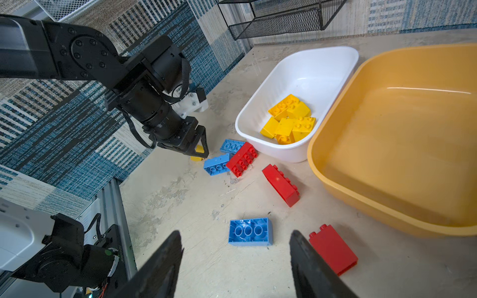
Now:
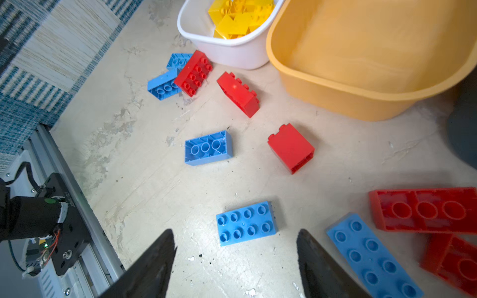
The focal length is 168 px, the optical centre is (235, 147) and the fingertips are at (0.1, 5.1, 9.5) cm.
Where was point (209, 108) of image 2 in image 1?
[252, 191]
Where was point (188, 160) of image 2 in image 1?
[231, 240]
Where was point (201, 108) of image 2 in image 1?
[245, 189]
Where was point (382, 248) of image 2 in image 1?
out of view
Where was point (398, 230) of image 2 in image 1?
out of view
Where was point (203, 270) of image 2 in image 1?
out of view
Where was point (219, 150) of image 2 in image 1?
[261, 236]
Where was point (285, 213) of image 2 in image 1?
out of view
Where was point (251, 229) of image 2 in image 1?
out of view
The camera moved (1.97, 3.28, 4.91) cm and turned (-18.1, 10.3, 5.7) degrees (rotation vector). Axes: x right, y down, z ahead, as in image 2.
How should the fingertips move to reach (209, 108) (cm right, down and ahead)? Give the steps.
Match in image 1: (252, 191)
Lens distortion: small, but non-square pixels can throw off triangulation
Depth ≈ 27.5 cm
Right of the camera ≈ -4.3 cm
Down from the camera ≈ -6.0 cm
From the fingertips = (right, down, depth) − fingertips = (-4.3, -6.0, 27.5) − (0.1, 5.1, 9.5) = (-4.4, -11.1, 18.0) cm
Between the fingers? no
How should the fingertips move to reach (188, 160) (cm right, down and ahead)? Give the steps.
Match in image 1: (231, 240)
Lens distortion: small, but non-square pixels can throw off triangulation
Depth ≈ 23.5 cm
Right of the camera ≈ -6.6 cm
Down from the camera ≈ 1.6 cm
From the fingertips = (right, down, depth) − fingertips = (-6.6, 1.6, 23.5) − (0.1, 5.1, 9.5) = (-6.7, -3.5, 14.0) cm
Between the fingers? no
